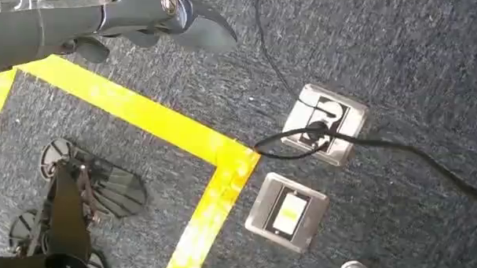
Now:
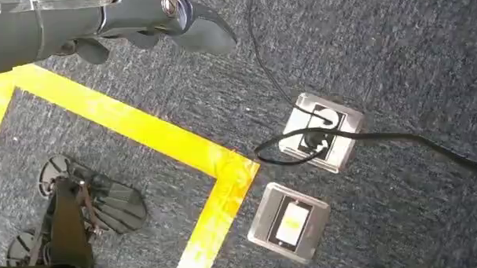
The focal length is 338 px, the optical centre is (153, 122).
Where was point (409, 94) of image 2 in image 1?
[417, 89]
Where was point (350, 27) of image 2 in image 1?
[360, 17]
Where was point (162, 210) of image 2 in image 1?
[161, 195]
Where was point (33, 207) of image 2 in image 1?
[35, 188]
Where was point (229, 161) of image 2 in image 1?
[230, 150]
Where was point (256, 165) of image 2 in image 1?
[257, 155]
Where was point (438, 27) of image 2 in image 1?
[452, 19]
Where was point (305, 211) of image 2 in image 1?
[303, 202]
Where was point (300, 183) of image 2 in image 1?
[300, 174]
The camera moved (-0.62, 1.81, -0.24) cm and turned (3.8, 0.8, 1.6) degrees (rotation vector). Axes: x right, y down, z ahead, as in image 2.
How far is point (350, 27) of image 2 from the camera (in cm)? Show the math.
Match in image 1: (360, 17)
Lens distortion: small
Without the rotation = (360, 17) rotated by (-3.8, -0.8, -1.6) degrees = (347, 36)
Disparity in y = 36 - 27 = 9 px, too small to triangulate
Depth ≈ 65.4 cm
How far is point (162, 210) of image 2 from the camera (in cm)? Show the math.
Match in image 1: (161, 195)
Lens distortion: small
Without the rotation = (161, 195) rotated by (-3.8, -0.8, -1.6) degrees = (159, 219)
Disparity in y = 219 - 210 = 9 px, too small to triangulate
Depth ≈ 71.2 cm
